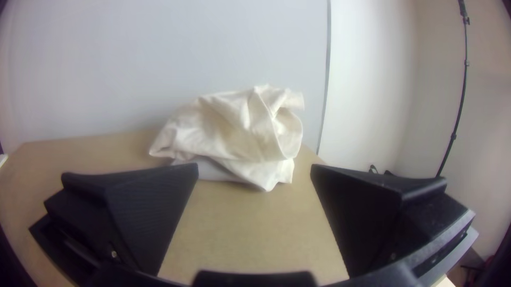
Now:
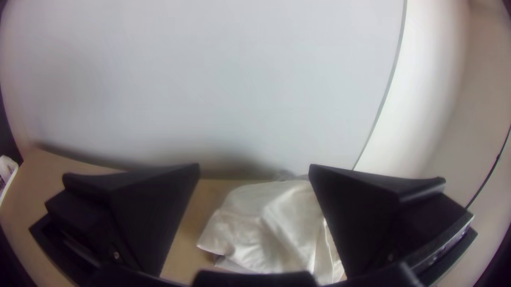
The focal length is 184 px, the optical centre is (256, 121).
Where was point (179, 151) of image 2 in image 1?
[150, 118]
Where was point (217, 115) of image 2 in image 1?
[178, 76]
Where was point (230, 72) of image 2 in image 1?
[184, 39]
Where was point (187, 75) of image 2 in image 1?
[152, 47]
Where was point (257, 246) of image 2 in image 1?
[198, 128]
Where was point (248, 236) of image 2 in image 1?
[191, 121]
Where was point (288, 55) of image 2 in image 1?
[227, 19]
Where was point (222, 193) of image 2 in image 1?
hidden
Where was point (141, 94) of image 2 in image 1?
[118, 69]
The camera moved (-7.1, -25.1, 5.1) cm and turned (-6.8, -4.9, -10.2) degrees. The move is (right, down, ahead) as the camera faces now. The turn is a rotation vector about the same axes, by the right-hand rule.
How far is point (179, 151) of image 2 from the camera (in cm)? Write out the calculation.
Match in image 1: (150, 118)
Lens distortion: too large to triangulate
Depth ≈ 58.1 cm
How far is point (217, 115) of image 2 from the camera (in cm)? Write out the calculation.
Match in image 1: (178, 76)
Lens distortion: too large to triangulate
Depth ≈ 53.9 cm
